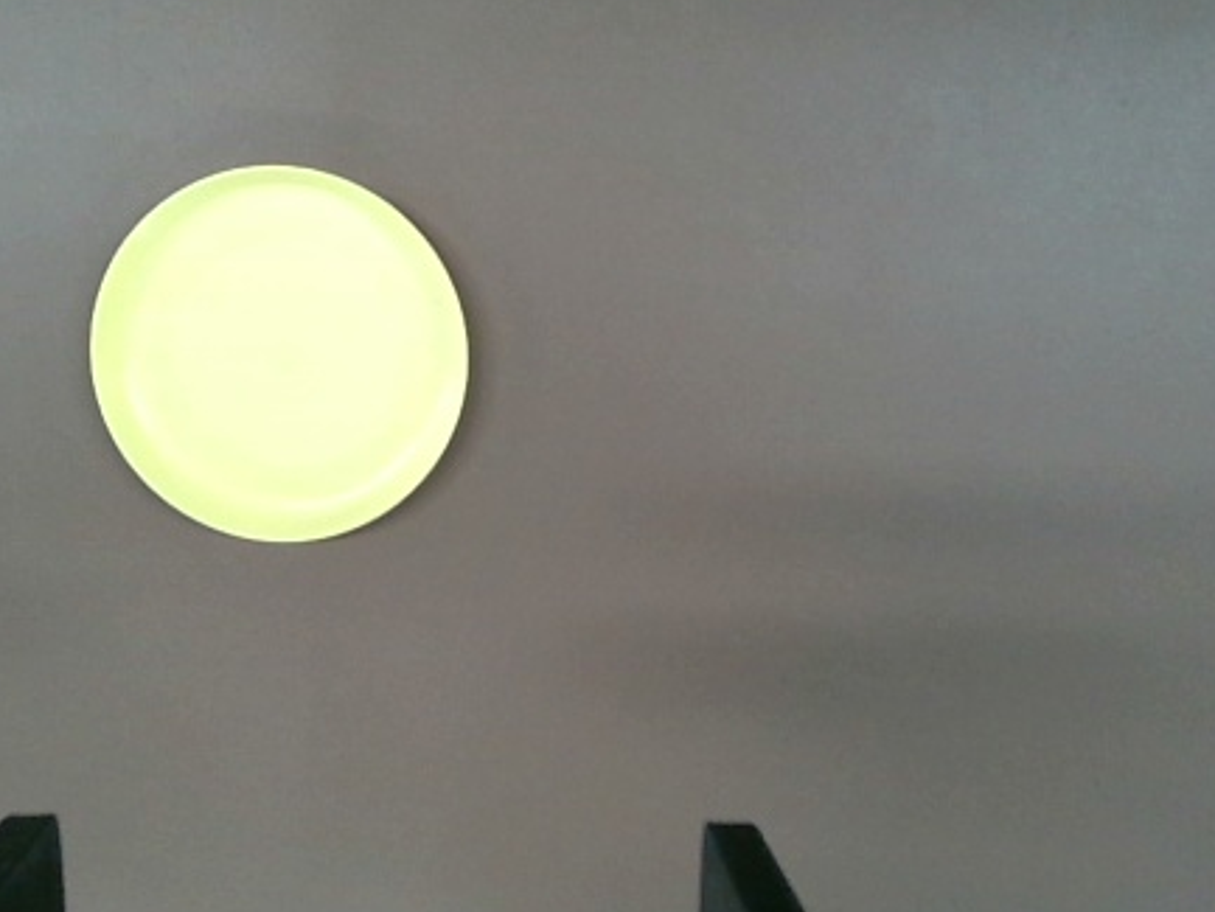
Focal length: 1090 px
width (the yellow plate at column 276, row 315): 18.5 cm
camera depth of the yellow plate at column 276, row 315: 54.0 cm
